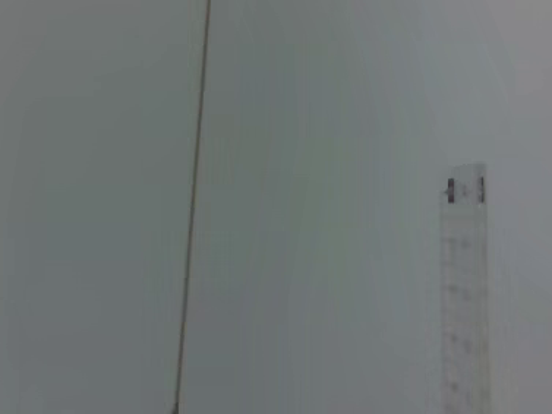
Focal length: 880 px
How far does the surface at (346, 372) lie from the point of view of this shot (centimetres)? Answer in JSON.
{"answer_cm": 42.9}

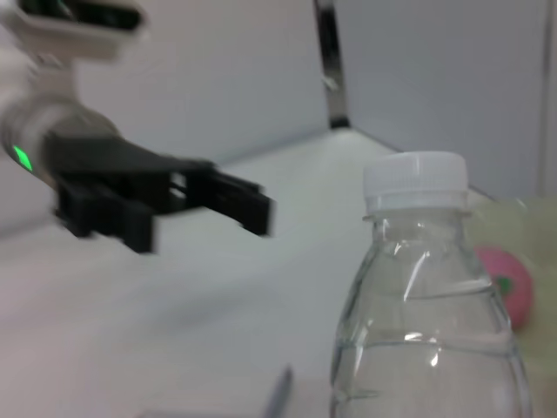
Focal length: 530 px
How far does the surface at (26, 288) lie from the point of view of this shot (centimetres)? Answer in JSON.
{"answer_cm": 61.4}

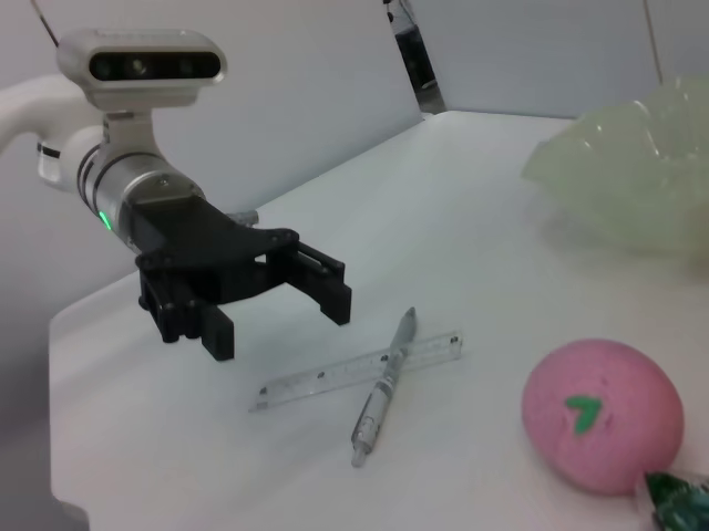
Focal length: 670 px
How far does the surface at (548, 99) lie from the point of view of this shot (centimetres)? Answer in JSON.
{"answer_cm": 75.7}

